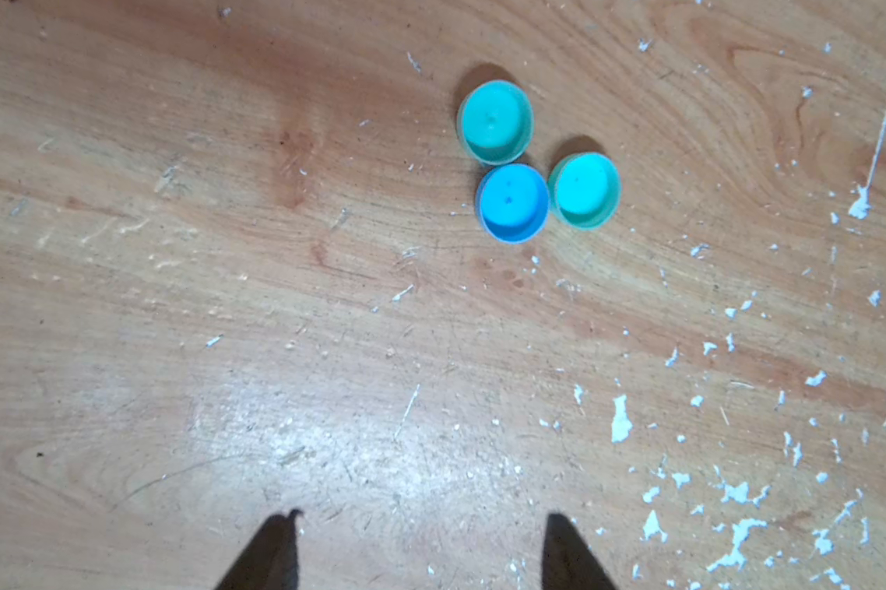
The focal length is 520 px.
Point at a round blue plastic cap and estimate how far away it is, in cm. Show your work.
Pixel: (511, 192)
Edge pixels: (476, 203), (549, 203)
Size in the image = 549 - 476 = 73 px
True size: about 2.7 cm
Distance = focal length * true size / size in the image = 520 * 2.7 / 73 = 19.2 cm
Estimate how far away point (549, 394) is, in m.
0.211
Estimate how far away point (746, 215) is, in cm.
21.9
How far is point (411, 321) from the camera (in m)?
0.193
